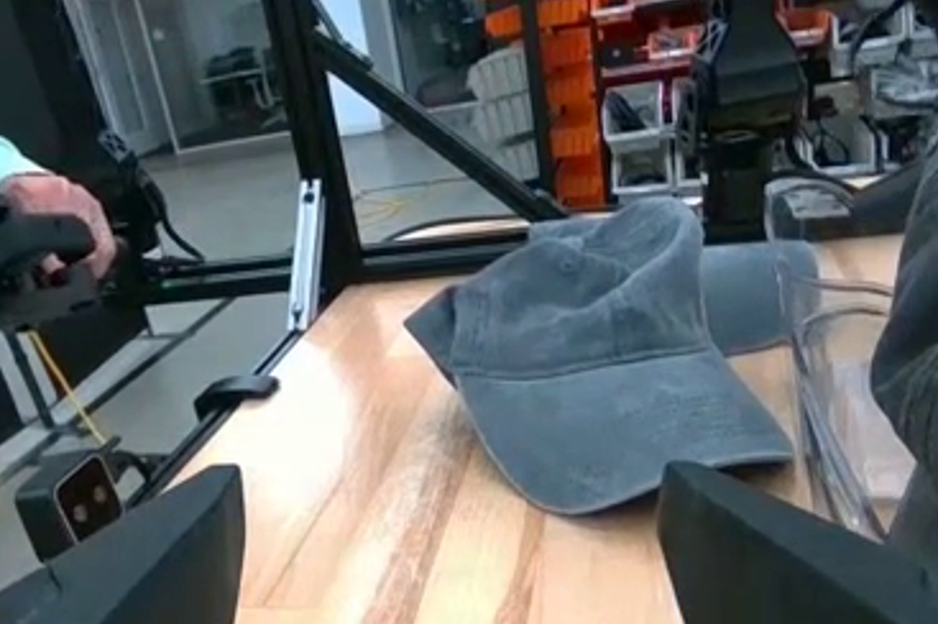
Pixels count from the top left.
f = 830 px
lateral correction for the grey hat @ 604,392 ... Right.
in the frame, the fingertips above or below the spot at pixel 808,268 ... Below.
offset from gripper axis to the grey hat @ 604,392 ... Right 0.107 metres and down 0.107 metres.
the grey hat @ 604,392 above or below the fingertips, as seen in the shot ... Above.
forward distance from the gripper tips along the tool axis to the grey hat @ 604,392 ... 0.286 metres.
